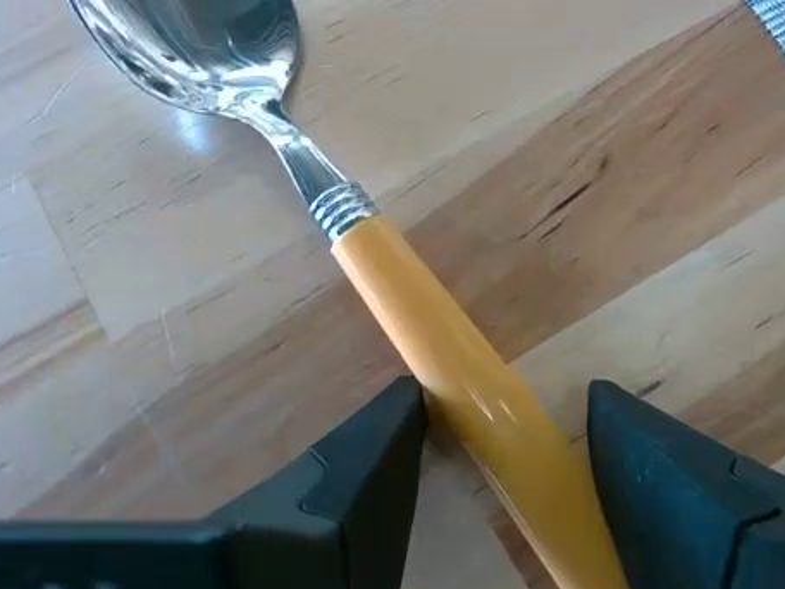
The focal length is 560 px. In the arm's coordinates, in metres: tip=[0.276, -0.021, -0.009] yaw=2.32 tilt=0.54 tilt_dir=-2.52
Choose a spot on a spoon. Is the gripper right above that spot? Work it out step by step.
Spoon: pixel (198, 42)
Where the gripper would land: (511, 412)
Offset right in the image ≈ -0.063 m
Offset up in the image ≈ 0.072 m
Image right, in the arm's axes = (cos(yaw), sin(yaw)) = (cos(2.32), sin(2.32)) = (-0.681, 0.732)
Image up, in the arm's axes = (-sin(yaw), cos(yaw)) = (-0.732, -0.681)
Move = offset right · image right + offset up · image up = -0.063 · (-0.681, 0.732) + 0.072 · (-0.732, -0.681) = (-0.010, -0.095) m
Goal = tip + move = (0.276, -0.021) + (-0.010, -0.095) = (0.266, -0.116) m
Distance to move = √((-0.010)² + (-0.095)²) = 0.096 m
Lined up (within 0.02 m)? 0.096 ≥ 0.02, so no
